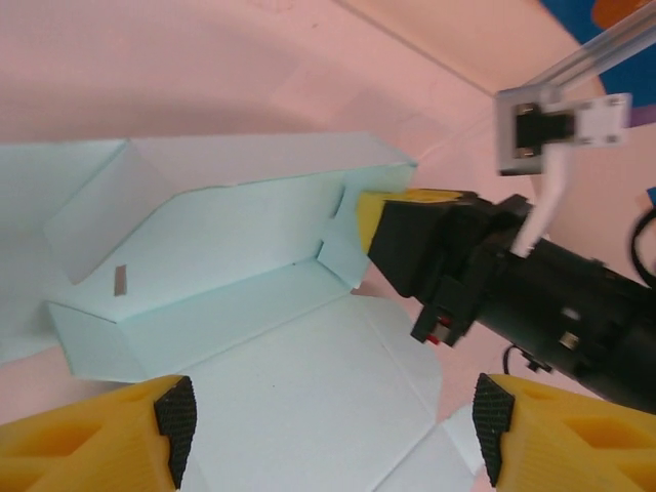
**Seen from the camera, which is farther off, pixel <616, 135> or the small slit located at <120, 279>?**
small slit located at <120, 279>

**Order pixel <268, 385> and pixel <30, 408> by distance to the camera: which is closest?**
pixel <30, 408>

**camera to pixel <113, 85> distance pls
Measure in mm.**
250

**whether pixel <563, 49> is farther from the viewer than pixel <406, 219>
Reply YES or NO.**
YES.

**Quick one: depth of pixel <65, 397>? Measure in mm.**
184

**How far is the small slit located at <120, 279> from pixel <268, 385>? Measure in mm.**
103

